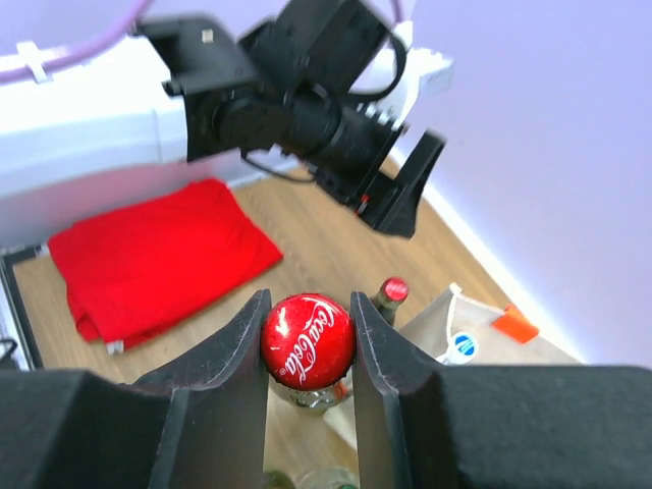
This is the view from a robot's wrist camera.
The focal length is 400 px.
What's the distance between point (224,89) and point (571,220)?
(A) 0.12 m (B) 0.59 m (C) 0.06 m (D) 0.27 m

B

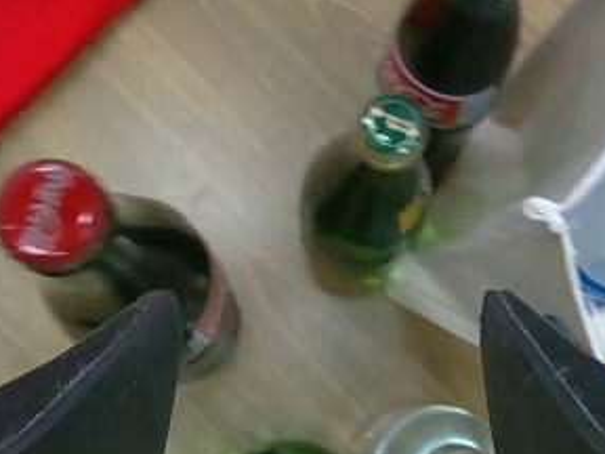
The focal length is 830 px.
What's the distance between point (288,74) and point (78,383)?
(A) 0.75 m (B) 0.43 m

B

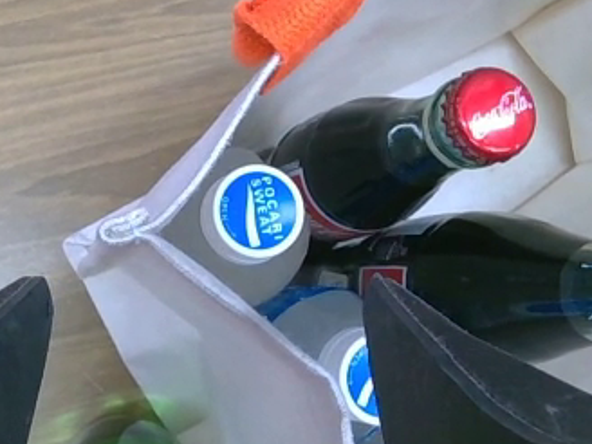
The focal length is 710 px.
What's the distance between point (195,240) and point (85,412)?
(A) 0.22 m (B) 0.15 m

A

